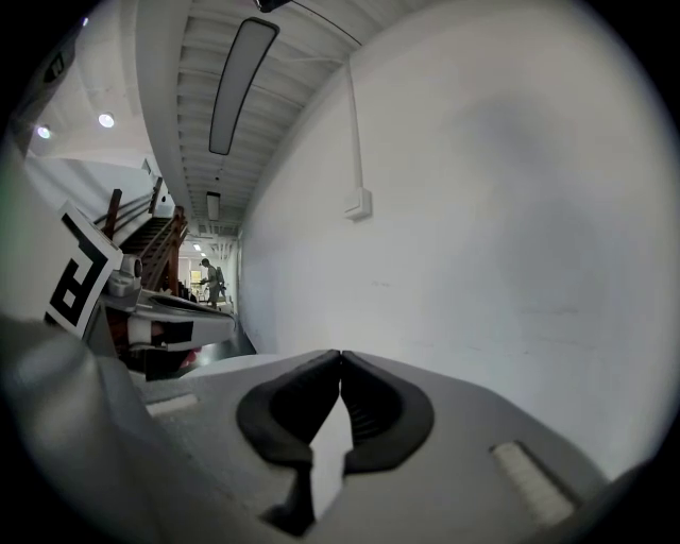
Which is the more faraway one, the surface at (488, 245) or the surface at (417, 220)? Reply in plain English. That would be the surface at (417, 220).
Which is the more faraway one, the surface at (487, 214) or the surface at (247, 193)? Reply in plain English. That would be the surface at (247, 193).
Which is the more faraway one, the surface at (243, 239) or the surface at (261, 181)? Reply in plain English. That would be the surface at (243, 239).
What's the 3D distance the surface at (487, 214) to the surface at (243, 239)? Reply in plain English. It's about 330.6 centimeters.
How far is the surface at (302, 334) from where the picture was taken? Reply in plain English. The camera is 84.8 centimeters from the surface at (302, 334).
The surface at (302, 334) to the surface at (417, 220), how far? Reply in plain English. Approximately 78.7 centimeters.
How far is the surface at (247, 193) from the surface at (261, 181)? Reply in plain English. It comes to 85.5 centimeters.
